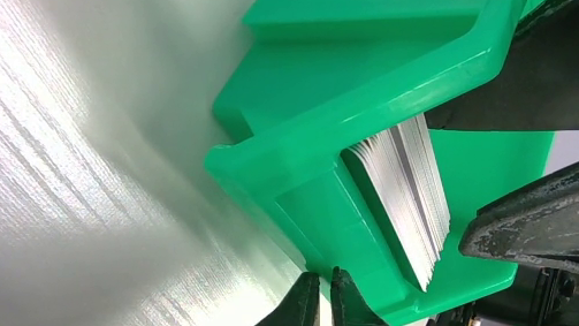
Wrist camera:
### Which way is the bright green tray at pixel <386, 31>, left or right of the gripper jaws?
right

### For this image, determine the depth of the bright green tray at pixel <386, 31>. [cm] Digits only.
10.8

